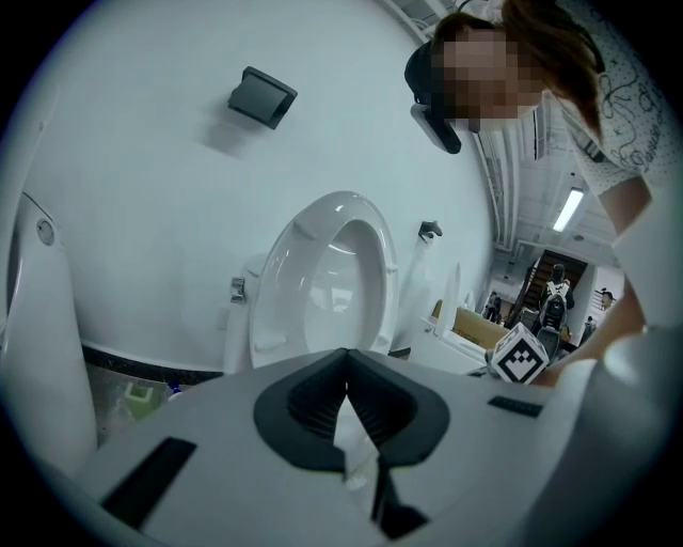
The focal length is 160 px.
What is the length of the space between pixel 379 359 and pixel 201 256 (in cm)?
54.6

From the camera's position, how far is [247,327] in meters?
0.247

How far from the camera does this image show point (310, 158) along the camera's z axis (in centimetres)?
49.4

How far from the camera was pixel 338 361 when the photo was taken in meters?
0.092

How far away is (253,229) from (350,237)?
1.049 ft

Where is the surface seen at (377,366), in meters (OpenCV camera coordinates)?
(0.018, 0.051, 0.078)

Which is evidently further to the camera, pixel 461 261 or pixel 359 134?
pixel 461 261

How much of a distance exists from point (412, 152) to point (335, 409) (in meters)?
1.119

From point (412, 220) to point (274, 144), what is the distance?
82.6cm

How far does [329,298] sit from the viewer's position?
0.348 m

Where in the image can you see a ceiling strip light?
(567, 208)

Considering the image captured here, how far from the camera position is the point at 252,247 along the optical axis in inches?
18.65

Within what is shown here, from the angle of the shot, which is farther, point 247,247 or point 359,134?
point 359,134

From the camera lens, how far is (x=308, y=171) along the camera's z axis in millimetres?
507

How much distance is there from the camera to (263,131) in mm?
381

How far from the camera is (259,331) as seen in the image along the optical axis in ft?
0.684

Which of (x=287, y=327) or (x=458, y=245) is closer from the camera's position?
(x=287, y=327)

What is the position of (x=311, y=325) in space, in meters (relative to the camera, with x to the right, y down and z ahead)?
(-0.065, 0.108, 0.312)
